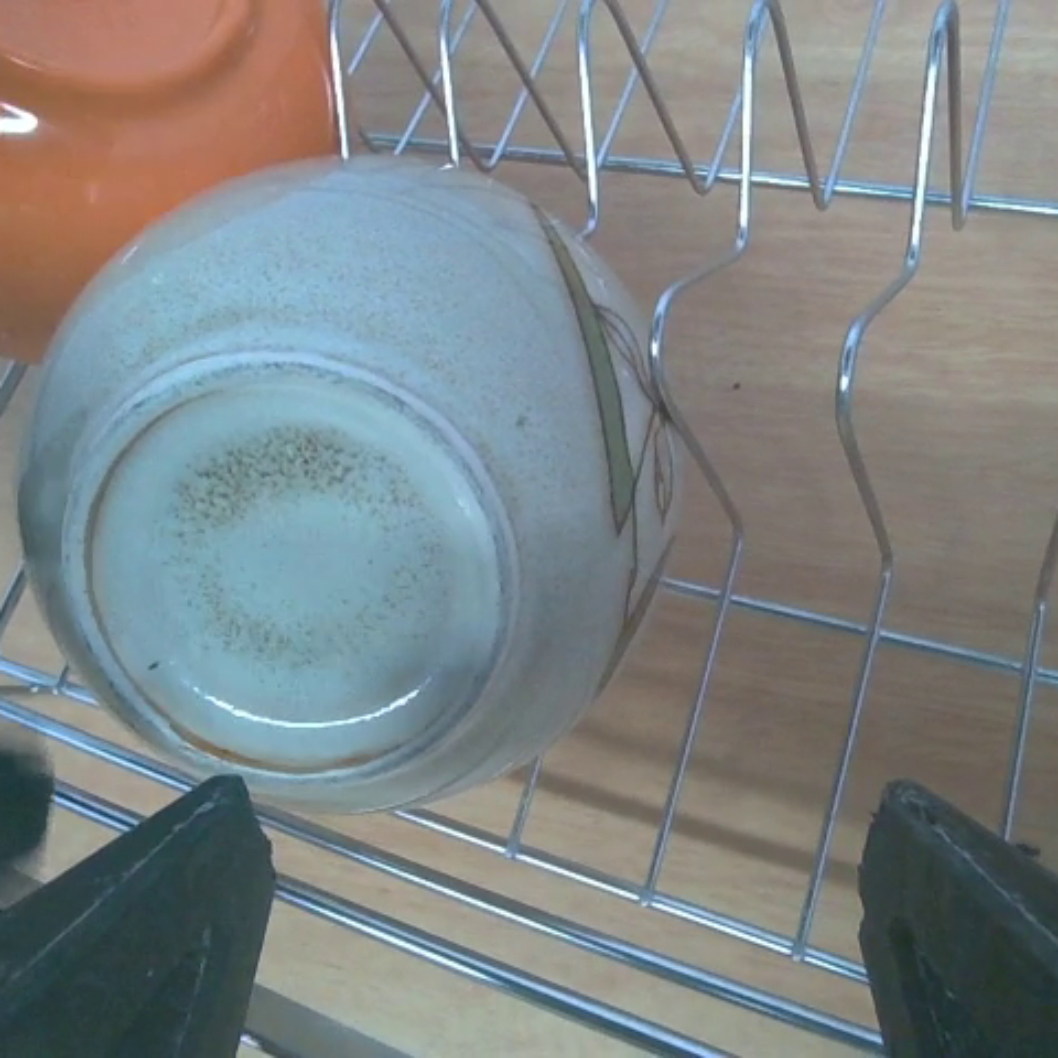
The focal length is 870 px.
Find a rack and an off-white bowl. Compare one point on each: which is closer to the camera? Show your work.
Rack: pixel (29, 693), depth ≈ 24.4 cm
Off-white bowl: pixel (353, 468), depth ≈ 10.8 cm
Compare the depths: 10.8 < 24.4
Closer to the camera: off-white bowl
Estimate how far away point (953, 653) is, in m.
0.20
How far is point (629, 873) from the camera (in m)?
0.20
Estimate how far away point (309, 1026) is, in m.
0.20
